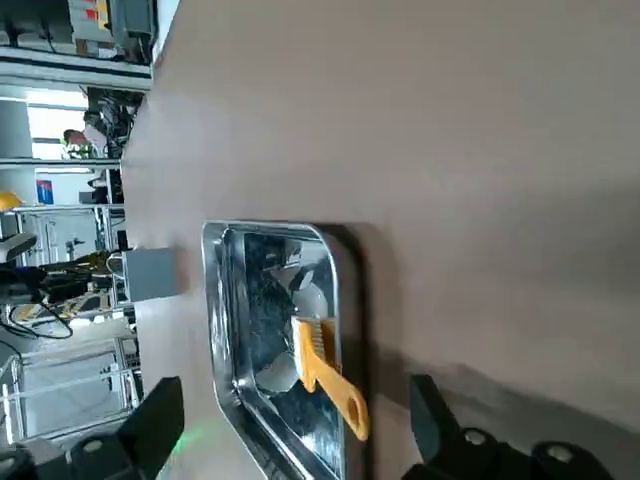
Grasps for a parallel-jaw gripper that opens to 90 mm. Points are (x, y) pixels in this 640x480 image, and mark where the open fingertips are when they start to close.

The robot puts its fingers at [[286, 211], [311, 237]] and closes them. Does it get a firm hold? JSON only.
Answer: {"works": false, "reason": "finger_hits_object"}

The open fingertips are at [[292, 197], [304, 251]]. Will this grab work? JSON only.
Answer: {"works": true}

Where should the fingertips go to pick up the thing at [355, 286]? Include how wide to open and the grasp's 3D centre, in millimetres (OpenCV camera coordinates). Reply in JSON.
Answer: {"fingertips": [[332, 297], [397, 286]], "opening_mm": 59, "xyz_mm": [20, 26, 201]}

